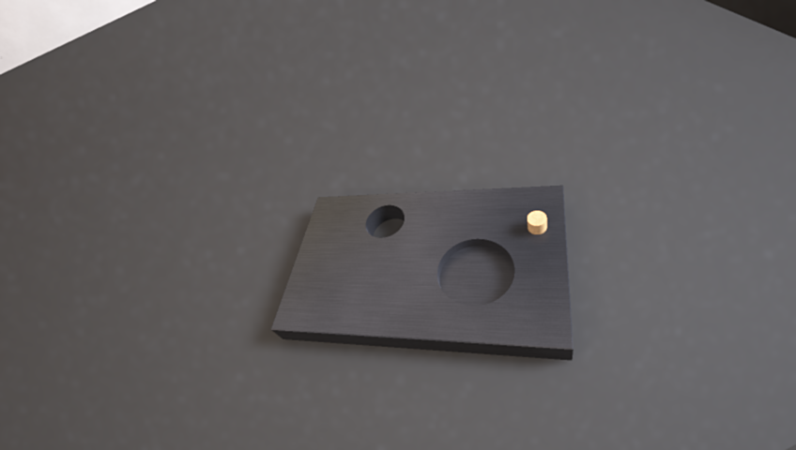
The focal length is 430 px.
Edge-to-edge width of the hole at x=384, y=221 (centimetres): 2.7
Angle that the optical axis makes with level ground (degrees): 50
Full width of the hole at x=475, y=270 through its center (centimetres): 4.3
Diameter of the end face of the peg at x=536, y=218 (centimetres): 1.0
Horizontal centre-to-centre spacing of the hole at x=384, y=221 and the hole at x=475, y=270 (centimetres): 7.1
